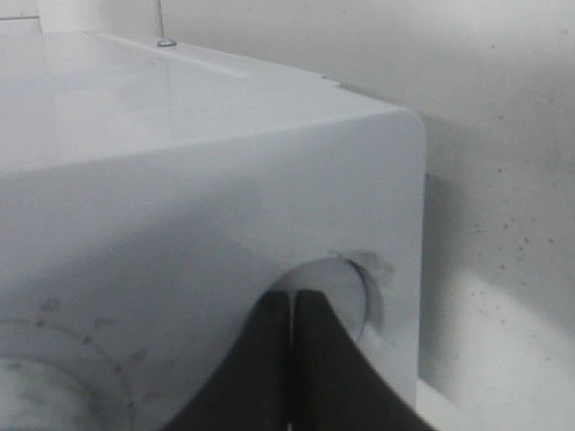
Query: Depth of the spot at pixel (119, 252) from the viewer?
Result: Roughly 9.7 centimetres
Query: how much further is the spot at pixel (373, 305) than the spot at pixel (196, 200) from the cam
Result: Roughly 2.8 centimetres
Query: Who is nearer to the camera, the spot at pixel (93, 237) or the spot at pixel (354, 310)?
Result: The spot at pixel (93, 237)
